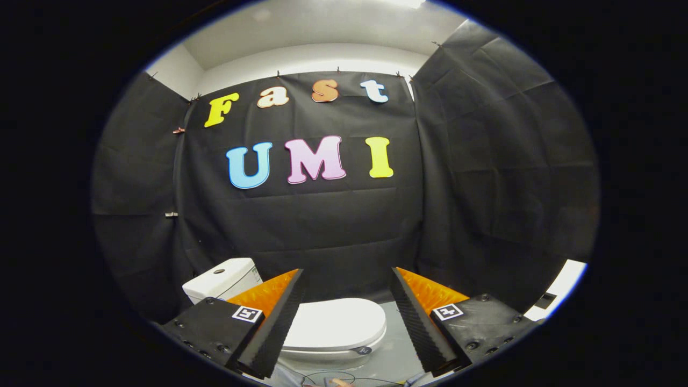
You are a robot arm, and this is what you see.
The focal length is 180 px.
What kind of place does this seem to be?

A small space hung with black cloth

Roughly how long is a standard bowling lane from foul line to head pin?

About 18 metres (60 feet)

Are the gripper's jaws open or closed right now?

Open

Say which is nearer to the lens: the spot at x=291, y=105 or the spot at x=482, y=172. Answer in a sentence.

That's the spot at x=482, y=172.

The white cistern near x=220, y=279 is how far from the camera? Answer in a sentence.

The camera is 14.2 inches from the white cistern near x=220, y=279.

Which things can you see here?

A toilet, colourful letters, black curtains, cables and gripper jaws

